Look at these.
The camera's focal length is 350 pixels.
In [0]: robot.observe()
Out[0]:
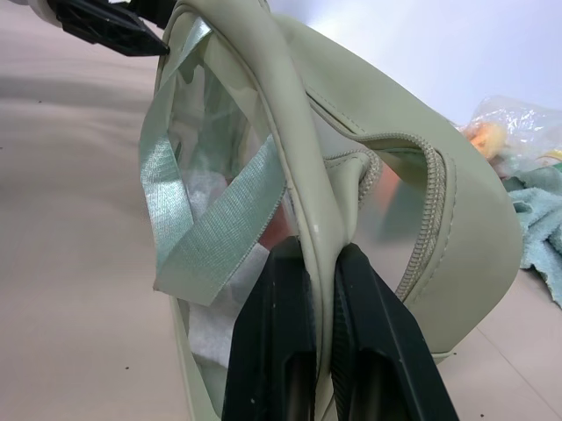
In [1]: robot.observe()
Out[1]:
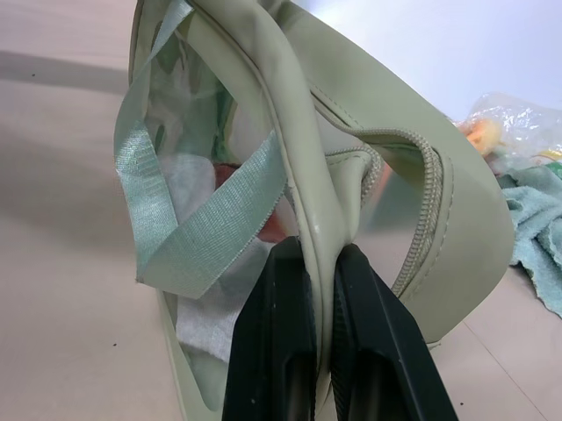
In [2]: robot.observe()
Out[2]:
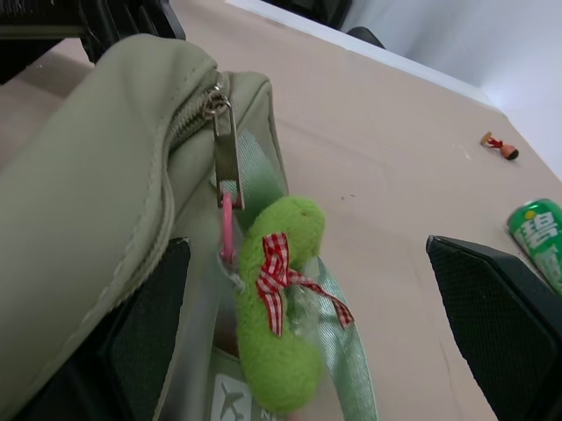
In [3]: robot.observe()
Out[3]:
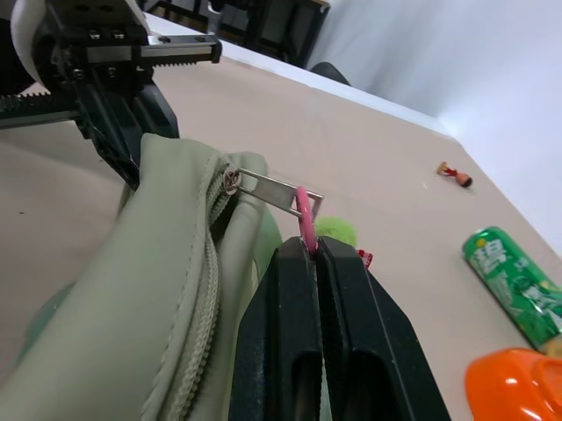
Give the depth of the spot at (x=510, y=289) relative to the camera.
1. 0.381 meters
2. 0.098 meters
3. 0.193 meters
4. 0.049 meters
1
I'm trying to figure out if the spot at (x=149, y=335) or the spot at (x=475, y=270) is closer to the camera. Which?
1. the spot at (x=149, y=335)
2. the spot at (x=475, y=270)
1
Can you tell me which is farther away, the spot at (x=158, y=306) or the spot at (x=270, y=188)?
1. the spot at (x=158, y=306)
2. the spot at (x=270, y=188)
2
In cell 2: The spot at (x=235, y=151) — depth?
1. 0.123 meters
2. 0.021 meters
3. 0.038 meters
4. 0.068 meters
1
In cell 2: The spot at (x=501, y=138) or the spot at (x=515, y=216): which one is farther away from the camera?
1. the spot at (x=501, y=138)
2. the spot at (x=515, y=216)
1
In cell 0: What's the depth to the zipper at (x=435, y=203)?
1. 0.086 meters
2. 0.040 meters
1
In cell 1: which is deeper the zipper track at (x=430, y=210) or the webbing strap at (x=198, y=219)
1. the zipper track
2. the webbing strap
2
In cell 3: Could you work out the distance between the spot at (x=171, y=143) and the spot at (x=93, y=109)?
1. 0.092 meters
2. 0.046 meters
2
